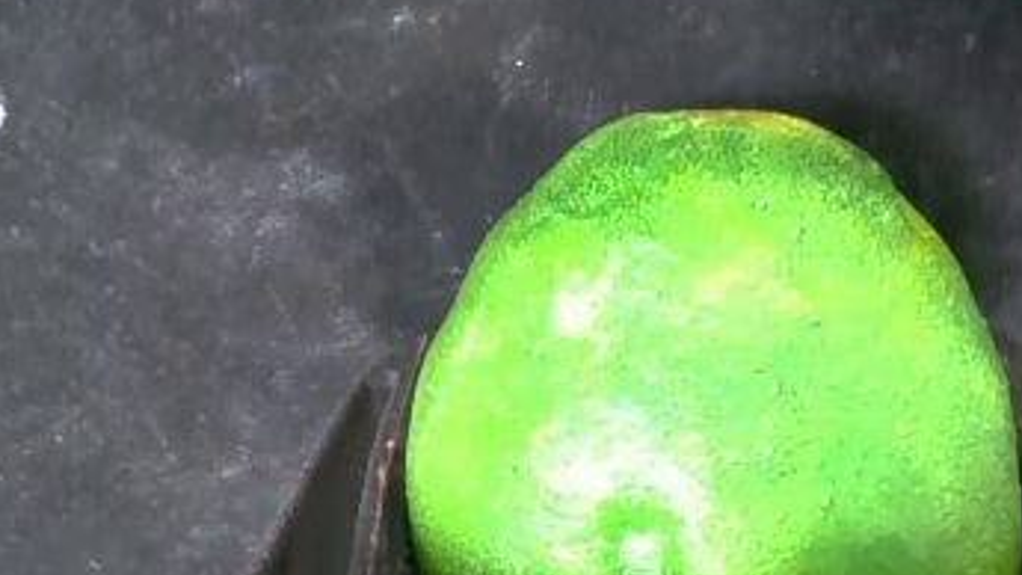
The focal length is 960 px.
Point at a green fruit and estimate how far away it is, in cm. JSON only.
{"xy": [712, 472], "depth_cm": 7.9}
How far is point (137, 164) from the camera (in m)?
0.110
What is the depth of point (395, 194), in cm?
11.4
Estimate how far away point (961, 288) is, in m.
0.093
